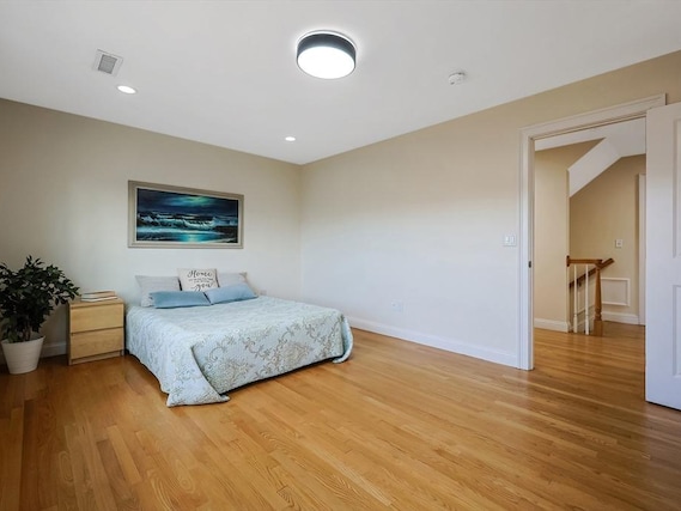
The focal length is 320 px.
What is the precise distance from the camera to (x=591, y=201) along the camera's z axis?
5.18 metres

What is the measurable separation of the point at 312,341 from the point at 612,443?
2180 mm

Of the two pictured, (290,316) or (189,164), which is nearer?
(290,316)

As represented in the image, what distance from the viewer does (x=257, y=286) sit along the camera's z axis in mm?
4813

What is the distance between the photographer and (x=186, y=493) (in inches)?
57.4

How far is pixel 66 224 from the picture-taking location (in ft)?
11.0

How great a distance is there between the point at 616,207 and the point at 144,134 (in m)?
6.66

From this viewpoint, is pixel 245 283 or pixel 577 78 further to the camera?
pixel 245 283

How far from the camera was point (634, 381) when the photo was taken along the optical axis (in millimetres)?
2664

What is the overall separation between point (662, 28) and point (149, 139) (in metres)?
4.60

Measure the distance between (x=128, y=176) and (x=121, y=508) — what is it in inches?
133

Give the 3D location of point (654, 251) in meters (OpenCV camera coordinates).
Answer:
(2.22, -0.02, 2.27)

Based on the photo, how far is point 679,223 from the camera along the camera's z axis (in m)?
2.18

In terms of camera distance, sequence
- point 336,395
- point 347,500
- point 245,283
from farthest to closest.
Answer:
point 245,283, point 336,395, point 347,500

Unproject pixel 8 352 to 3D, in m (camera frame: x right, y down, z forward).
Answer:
(-2.80, 0.82, 2.77)

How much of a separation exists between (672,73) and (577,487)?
9.01 feet

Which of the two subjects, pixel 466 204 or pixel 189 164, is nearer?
pixel 466 204

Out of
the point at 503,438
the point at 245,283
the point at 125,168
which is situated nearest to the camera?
the point at 503,438

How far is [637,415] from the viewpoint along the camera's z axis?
6.94 feet

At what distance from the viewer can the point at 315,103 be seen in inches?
119

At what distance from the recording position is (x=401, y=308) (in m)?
3.96

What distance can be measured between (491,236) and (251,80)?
2.56 metres

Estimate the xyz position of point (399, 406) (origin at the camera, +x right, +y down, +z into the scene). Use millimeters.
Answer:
(414, 1063, 2283)
